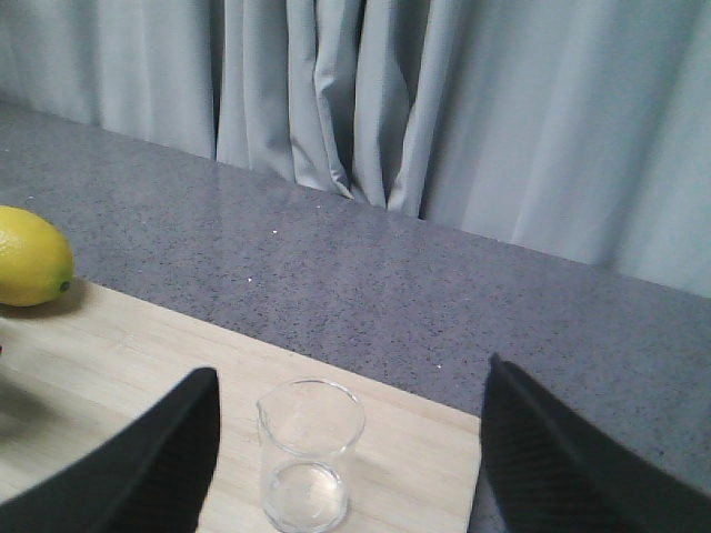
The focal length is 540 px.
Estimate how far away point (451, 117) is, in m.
0.62
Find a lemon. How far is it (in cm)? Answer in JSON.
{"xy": [36, 252], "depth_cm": 36.3}
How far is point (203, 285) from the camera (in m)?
0.47
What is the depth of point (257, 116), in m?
0.67
